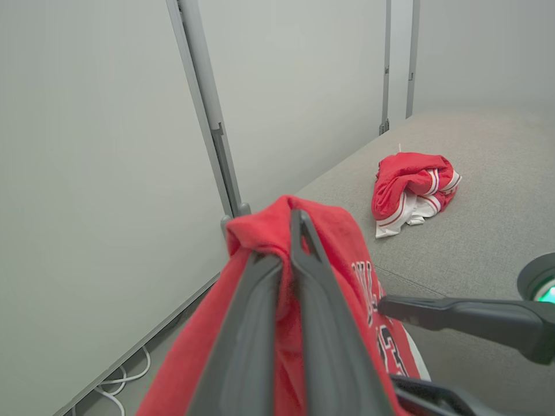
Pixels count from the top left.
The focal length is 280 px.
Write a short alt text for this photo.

A gripper holds up a red jersey-like garment beside pale panels, with another red and white garment lying behind it.

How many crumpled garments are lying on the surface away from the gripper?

There is one.

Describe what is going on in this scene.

Dark gray gripper fingers are pinching a red garment with white and black lettering in the foreground. Another crumpled red and white garment lies on a gray surface farther back. Pale panels with gray frames stand behind, and a white cable is visible at the lower left.

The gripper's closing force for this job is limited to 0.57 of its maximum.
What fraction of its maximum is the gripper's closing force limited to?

It is limited to 0.57 of its maximum.

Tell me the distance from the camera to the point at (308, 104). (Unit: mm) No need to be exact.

About 1006 mm

